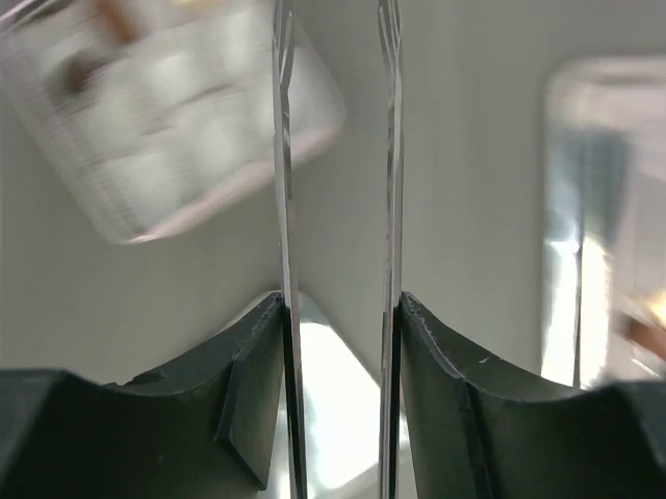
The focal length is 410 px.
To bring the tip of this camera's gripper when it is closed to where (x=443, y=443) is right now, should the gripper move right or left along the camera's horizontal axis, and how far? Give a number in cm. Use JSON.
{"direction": "right", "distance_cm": 2.0}

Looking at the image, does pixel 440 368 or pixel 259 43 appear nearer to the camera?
pixel 440 368

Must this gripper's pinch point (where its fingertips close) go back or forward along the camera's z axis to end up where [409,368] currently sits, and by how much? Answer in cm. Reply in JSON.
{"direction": "back", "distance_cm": 3.1}

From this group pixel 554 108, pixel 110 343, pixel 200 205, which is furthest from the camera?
pixel 110 343

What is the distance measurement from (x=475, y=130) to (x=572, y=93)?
0.271 ft

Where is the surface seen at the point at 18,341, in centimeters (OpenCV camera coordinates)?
(-28.9, 8.2, 36.2)

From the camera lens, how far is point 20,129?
344 mm

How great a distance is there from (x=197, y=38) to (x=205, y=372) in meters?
0.300

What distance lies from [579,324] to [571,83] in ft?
0.669

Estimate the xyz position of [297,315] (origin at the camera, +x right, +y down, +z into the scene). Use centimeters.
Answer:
(-3.6, 5.6, 35.0)

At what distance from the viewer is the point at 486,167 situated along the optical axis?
0.341 metres

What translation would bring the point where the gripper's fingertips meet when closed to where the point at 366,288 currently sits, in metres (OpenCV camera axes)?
(0.024, 0.014, 0.203)

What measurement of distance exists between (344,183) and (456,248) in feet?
0.363

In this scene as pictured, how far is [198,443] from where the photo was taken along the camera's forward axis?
0.200 feet

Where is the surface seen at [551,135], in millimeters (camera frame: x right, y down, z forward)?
(177, -95, 336)

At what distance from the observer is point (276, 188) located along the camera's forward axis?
34.5 cm

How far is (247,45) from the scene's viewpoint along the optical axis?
0.991 feet

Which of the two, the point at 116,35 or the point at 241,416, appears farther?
the point at 116,35

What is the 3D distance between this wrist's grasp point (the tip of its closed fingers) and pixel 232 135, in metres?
0.210

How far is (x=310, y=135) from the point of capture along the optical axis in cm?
33.6

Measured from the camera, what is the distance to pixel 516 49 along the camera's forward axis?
1.086 ft

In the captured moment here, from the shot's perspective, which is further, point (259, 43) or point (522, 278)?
point (522, 278)

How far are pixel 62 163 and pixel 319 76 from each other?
0.764 ft

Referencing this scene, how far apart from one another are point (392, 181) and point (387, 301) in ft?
0.339

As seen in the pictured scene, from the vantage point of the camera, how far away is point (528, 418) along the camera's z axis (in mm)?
46

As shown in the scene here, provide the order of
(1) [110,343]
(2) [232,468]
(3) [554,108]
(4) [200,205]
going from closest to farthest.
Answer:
(2) [232,468], (4) [200,205], (3) [554,108], (1) [110,343]

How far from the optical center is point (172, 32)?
0.993 ft
